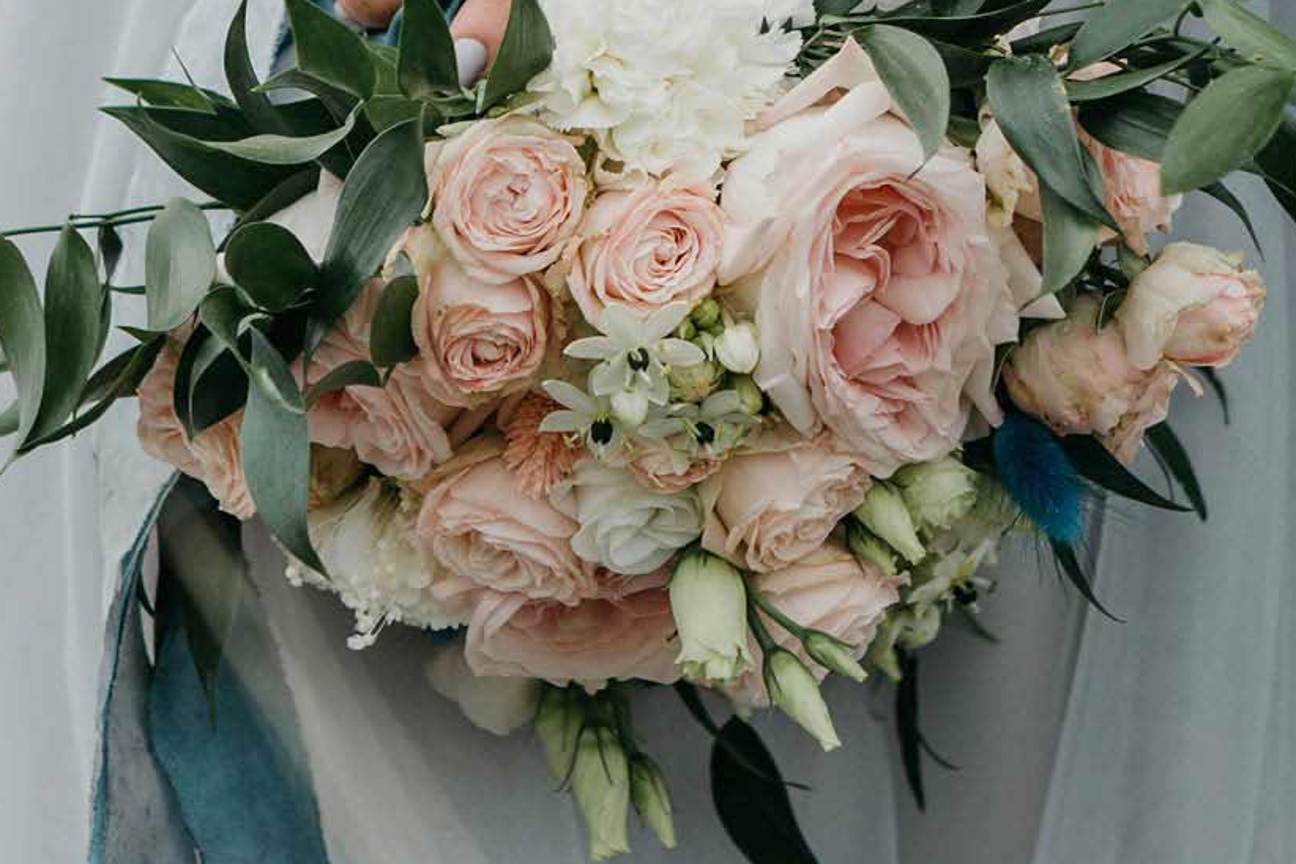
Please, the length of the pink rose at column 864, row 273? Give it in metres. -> That's around 0.096 meters.
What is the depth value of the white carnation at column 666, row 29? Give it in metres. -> 0.881 meters or so.
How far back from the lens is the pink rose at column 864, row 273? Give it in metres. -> Roughly 0.867 meters from the viewpoint.
